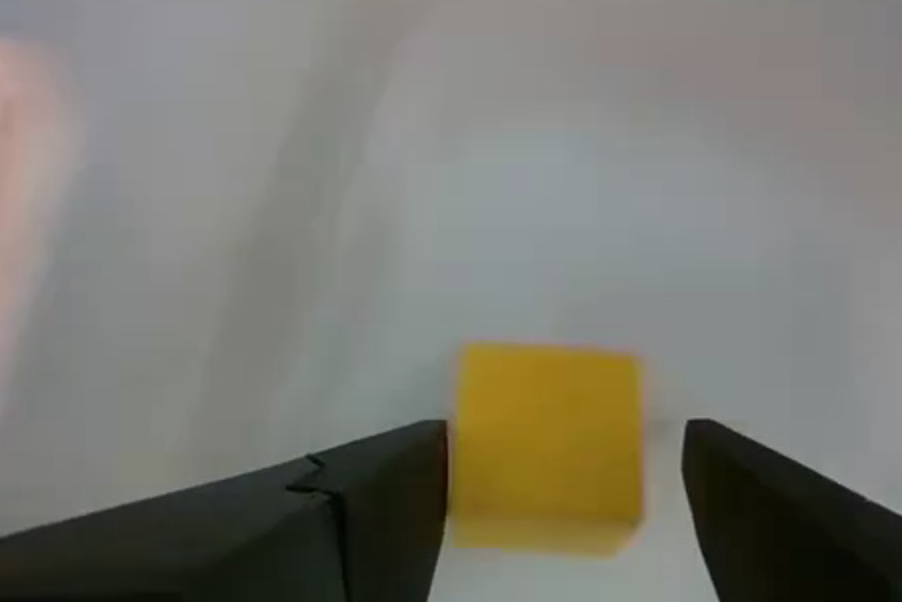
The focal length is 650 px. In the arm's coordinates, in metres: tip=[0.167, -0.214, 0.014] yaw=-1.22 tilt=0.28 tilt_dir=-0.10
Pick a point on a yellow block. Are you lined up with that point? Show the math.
Yellow block: at (547, 447)
Spot straight below the gripper: (568, 450)
Gap right in the image ~ -0.003 m
Gap up in the image ~ 0.001 m
Image right, in the arm's axes = (cos(yaw), sin(yaw)) = (cos(-1.22), sin(-1.22)) = (0.344, -0.939)
Image up, in the arm's axes = (-sin(yaw), cos(yaw)) = (0.939, 0.344)
Move = gap right * image right + gap up * image up = -0.003 * (0.344, -0.939) + 0.001 * (0.939, 0.344) = (0.000, 0.003) m
Goal = tip + move = (0.167, -0.214) + (0.000, 0.003) = (0.167, -0.211) m
Length of the move = sqrt(0.000**2 + 0.003**2) = 0.003 m
Lined up (within 0.02 m)? 0.003 < 0.02, so yes
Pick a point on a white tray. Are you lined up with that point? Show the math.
White tray: at (823, 213)
Spot straight below the gripper: (568, 450)
Gap right in the image ~ 0.065 m
Gap up in the image ~ 0.043 m
Image right, in the arm's axes = (cos(yaw), sin(yaw)) = (cos(-1.22), sin(-1.22)) = (0.344, -0.939)
Image up, in the arm's axes = (-sin(yaw), cos(yaw)) = (0.939, 0.344)
Move = gap right * image right + gap up * image up = 0.065 * (0.344, -0.939) + 0.043 * (0.939, 0.344) = (0.063, -0.046) m
Goal = tip + move = (0.167, -0.214) + (0.063, -0.046) = (0.230, -0.260) m
Length of the move = sqrt(0.063**2 + (-0.046)**2) = 0.078 m
Lined up (within 0.02 m)? 0.078 >= 0.02, so no
